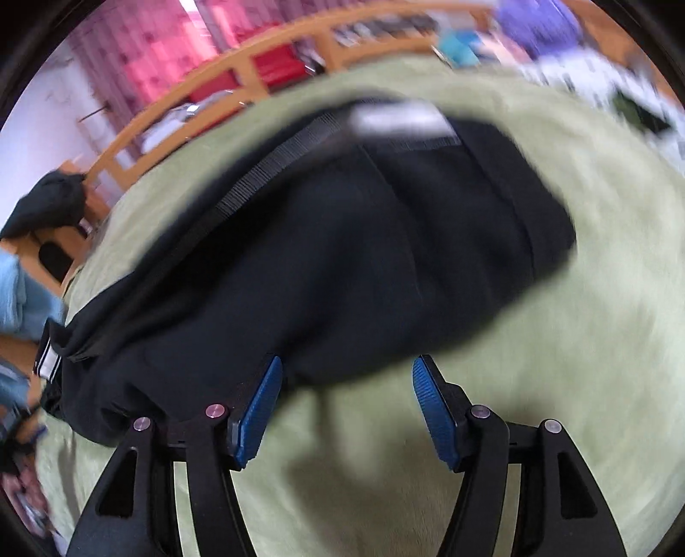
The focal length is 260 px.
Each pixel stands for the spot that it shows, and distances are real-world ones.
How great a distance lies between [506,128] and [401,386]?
35.5 cm

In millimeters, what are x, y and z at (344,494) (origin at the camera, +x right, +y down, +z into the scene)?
(-2, 113, 116)

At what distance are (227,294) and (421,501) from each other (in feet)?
0.573

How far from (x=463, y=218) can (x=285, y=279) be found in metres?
0.117

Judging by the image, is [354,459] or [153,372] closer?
[354,459]

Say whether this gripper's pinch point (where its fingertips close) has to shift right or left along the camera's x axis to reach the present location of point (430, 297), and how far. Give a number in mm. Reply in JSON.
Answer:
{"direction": "right", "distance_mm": 46}

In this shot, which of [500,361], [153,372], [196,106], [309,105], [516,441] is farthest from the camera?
[196,106]

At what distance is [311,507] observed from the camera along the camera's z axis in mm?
114

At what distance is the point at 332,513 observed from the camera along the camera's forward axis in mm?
110

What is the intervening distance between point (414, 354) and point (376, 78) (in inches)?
28.67

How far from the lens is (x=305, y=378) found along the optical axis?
15.6 centimetres

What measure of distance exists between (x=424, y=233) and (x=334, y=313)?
0.072 m

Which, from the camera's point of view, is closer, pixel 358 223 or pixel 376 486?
pixel 376 486

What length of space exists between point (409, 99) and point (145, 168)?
0.983 meters

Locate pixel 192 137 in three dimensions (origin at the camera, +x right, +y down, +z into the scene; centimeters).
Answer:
(-57.3, -57.0, 73.2)

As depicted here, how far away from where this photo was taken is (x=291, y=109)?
1.802ft

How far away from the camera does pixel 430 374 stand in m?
0.097

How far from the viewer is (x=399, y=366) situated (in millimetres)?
152

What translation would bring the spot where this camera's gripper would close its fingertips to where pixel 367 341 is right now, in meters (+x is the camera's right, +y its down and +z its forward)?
(0.010, -0.008, 0.019)

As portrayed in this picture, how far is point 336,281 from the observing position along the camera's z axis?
0.155 metres

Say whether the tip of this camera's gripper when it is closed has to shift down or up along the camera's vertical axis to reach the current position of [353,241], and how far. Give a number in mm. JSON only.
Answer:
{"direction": "up", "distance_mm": 67}

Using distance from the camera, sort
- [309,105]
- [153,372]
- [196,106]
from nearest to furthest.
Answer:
[153,372] → [309,105] → [196,106]

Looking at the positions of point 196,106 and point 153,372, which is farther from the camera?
point 196,106

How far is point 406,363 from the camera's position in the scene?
0.152 metres

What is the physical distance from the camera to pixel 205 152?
581 millimetres

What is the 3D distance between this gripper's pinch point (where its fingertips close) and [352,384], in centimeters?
3.2

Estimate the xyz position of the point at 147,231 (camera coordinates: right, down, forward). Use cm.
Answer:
(-42.7, -12.9, 43.4)
